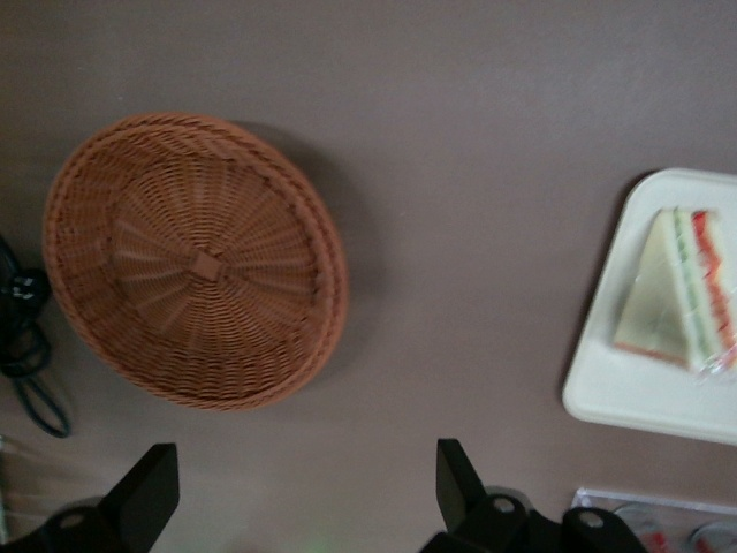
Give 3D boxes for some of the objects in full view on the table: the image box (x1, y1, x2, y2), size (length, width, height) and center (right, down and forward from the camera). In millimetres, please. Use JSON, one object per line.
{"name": "brown wicker basket", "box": [45, 113, 348, 410], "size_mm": [279, 272, 56], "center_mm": [-158, -9, 435]}

